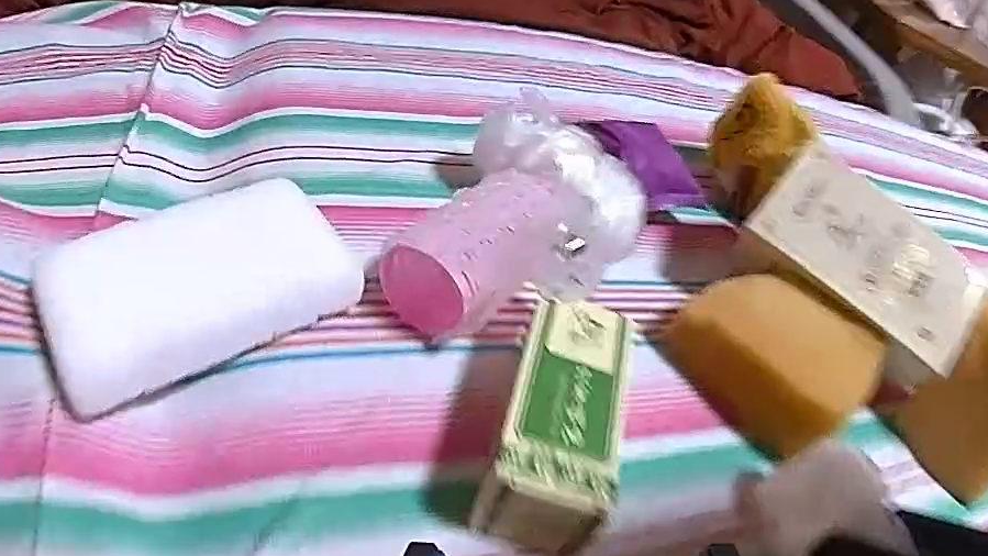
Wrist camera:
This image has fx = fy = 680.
Laying a cloth over one half of the frame, left or right, which half leaves the white foam block located at 147,302 uncovered? Answer: right
Comparing closeness to the camera, which of these claims is a mistake: the purple packet located at 642,148 is nearer or the white foam block located at 147,302 is nearer? Answer: the purple packet is nearer
In a horizontally flipped copy of this photo, which side of the white foam block located at 147,302 would the purple packet located at 642,148 be on: right or left? Answer: left
If the items were listed from top to bottom as they appear in the image, would the purple packet located at 642,148 come before the white foam block located at 147,302? Answer: yes
